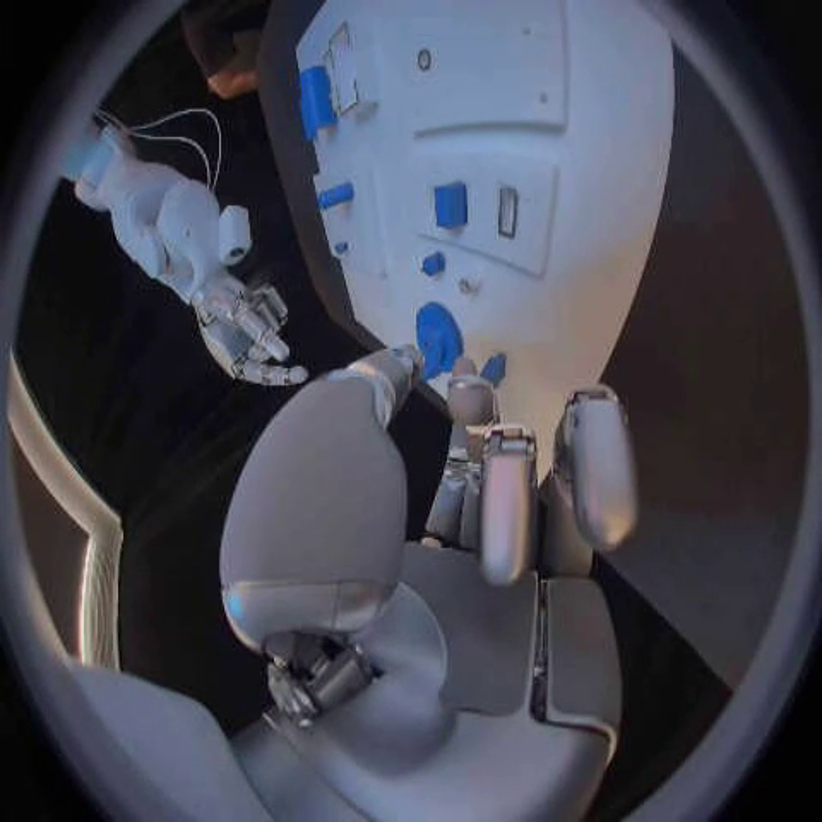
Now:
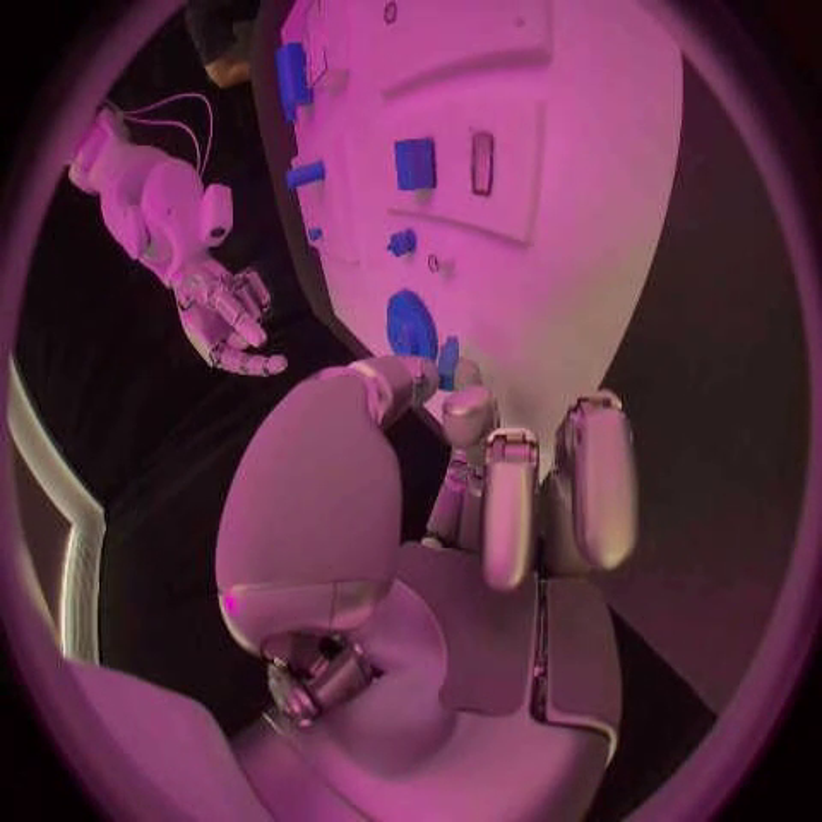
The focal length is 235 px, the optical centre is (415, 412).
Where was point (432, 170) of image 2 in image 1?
[464, 210]
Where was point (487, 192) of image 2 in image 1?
[511, 235]
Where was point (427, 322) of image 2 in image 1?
[455, 332]
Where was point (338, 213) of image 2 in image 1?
[366, 231]
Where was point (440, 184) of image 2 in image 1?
[471, 222]
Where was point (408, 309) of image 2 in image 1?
[437, 320]
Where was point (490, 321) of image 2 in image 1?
[511, 334]
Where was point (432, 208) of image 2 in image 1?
[462, 239]
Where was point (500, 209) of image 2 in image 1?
[522, 249]
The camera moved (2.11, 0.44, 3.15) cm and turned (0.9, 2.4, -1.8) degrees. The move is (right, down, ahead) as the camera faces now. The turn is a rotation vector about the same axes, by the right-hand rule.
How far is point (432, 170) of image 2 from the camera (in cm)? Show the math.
In image 1: (464, 210)
Lens distortion: too large to triangulate
Depth by eye ≈ 10.6 cm
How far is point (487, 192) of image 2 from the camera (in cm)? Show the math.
In image 1: (511, 235)
Lens distortion: too large to triangulate
Depth by eye ≈ 9.6 cm
